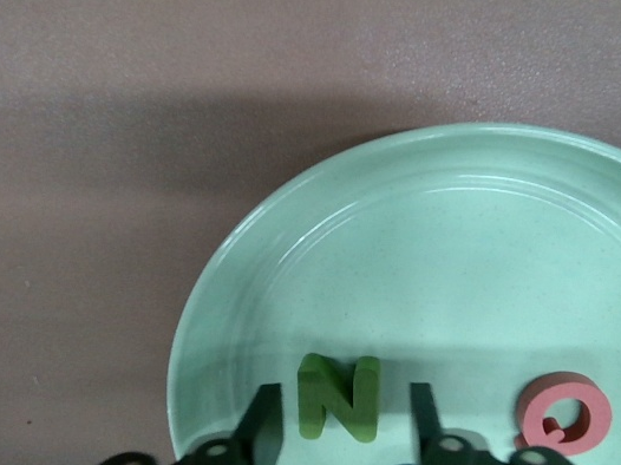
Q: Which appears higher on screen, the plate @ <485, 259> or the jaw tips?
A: The plate @ <485, 259>.
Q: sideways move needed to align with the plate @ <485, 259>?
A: 0.049 metres right.
